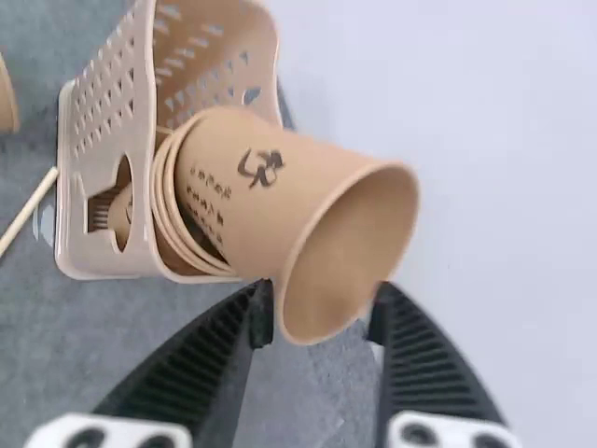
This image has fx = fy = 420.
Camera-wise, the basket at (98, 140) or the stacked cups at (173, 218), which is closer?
the stacked cups

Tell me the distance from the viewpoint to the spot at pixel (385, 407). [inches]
3.3 in

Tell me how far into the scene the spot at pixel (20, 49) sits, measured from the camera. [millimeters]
290 mm

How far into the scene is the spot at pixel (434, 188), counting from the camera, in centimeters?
38.7 cm

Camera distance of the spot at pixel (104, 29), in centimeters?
33.2 cm

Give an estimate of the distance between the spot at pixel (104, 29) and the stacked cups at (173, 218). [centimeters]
23.4 cm

